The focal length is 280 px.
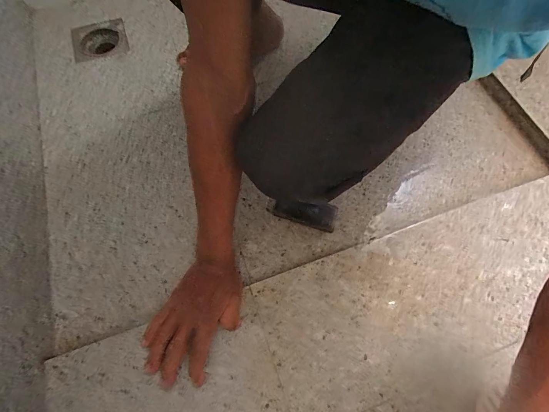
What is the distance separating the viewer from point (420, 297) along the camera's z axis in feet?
1.353

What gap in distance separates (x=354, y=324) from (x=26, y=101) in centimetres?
71.6

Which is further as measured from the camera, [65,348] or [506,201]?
[506,201]

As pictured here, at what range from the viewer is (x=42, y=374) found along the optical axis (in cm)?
36.7

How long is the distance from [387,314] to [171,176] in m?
0.425

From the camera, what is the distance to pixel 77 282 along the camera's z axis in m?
0.437

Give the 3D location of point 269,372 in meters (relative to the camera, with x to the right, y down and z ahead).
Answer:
(-0.006, 0.225, 0.376)

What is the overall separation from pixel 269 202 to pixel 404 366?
31.4 centimetres

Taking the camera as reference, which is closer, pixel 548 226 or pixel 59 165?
pixel 548 226

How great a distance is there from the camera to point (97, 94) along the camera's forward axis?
59.3 cm

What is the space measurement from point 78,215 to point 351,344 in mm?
488

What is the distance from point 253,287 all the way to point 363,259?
0.175m

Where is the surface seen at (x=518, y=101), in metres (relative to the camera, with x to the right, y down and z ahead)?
(0.487, -0.209, 0.558)

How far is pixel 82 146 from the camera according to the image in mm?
544

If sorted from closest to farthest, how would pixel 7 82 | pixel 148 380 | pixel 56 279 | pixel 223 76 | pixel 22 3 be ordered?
pixel 223 76, pixel 148 380, pixel 56 279, pixel 7 82, pixel 22 3

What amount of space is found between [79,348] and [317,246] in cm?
37.3

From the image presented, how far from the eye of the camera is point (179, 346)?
368 mm

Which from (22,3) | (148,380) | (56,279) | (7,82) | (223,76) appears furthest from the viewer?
(22,3)

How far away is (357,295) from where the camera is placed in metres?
0.414

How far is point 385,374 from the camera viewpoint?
0.378 metres

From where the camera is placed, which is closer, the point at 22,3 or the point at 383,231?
the point at 383,231

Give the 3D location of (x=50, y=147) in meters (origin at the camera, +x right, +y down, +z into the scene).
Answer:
(-0.432, -0.113, 0.538)

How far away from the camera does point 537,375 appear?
0.776 feet
